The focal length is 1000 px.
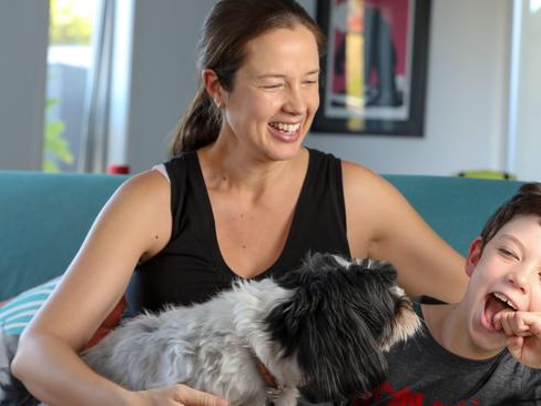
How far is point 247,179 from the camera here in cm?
220

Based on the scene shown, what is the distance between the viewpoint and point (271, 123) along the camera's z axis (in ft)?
6.79

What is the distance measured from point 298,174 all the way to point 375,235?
221 millimetres

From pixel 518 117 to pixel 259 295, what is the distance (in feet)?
18.0

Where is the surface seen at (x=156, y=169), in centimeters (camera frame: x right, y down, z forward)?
(-25, -7, 217)

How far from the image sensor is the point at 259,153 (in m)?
2.11

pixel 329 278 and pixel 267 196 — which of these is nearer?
pixel 329 278

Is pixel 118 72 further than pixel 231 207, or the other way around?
pixel 118 72

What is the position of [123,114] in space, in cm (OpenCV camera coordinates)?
(-84, -51, 576)

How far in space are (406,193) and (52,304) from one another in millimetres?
1036

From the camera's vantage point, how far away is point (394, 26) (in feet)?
23.1

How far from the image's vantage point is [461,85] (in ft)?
23.0

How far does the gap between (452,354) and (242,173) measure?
0.62 meters

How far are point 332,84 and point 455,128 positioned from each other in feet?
3.04

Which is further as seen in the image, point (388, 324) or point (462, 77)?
point (462, 77)

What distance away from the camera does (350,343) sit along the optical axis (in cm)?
154

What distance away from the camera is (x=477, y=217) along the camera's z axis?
2.46 metres

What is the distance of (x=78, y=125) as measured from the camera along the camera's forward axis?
235 inches

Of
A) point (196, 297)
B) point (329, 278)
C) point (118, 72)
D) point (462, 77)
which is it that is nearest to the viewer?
point (329, 278)

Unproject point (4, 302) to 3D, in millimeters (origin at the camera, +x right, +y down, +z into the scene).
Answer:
(-686, 256, 2598)

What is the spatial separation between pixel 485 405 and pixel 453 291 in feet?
1.40

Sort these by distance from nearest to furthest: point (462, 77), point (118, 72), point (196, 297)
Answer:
point (196, 297), point (118, 72), point (462, 77)

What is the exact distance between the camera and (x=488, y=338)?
1771mm
